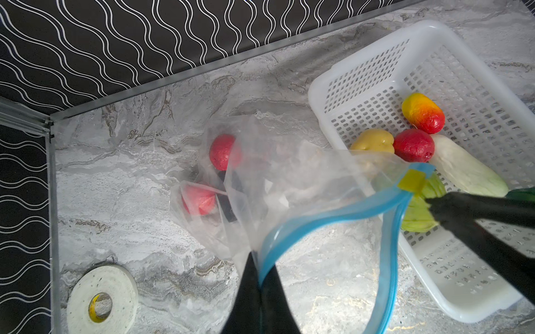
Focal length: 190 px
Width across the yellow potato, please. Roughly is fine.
roughly 39 millimetres

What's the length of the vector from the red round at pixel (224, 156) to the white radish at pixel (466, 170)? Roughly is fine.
roughly 401 millimetres

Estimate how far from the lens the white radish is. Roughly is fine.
roughly 305 millimetres

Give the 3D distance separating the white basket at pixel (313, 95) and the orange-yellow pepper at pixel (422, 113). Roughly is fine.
roughly 216 millimetres

